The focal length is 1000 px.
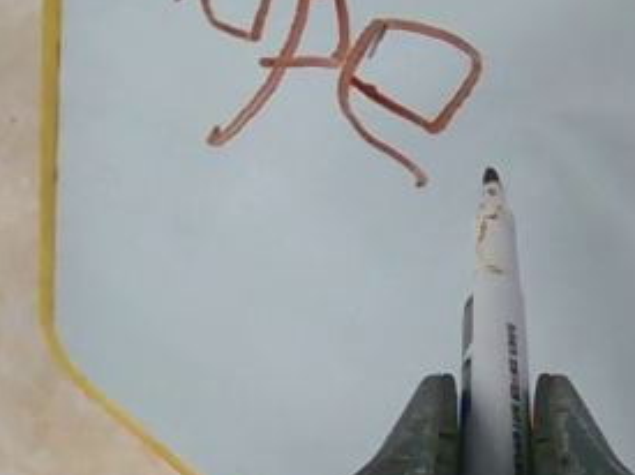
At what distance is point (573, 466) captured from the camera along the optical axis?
100 millimetres

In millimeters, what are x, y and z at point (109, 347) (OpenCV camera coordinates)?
(-74, 41, 394)

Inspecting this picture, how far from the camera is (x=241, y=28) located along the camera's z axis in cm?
25.1

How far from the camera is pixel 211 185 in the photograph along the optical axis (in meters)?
0.293

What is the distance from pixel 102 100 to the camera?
30.9 cm

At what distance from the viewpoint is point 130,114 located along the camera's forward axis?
30.4cm

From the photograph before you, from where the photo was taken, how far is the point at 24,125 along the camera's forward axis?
45.9cm

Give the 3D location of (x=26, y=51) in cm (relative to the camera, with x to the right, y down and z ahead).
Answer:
(-12.0, -7.9, 46.3)

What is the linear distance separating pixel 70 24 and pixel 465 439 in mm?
218

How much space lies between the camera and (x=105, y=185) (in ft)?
1.095

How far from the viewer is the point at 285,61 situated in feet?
0.801

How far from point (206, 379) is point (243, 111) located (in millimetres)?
121

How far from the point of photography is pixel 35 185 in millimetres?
454

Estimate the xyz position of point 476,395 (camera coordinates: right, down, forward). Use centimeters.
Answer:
(2.1, 2.0, 12.8)
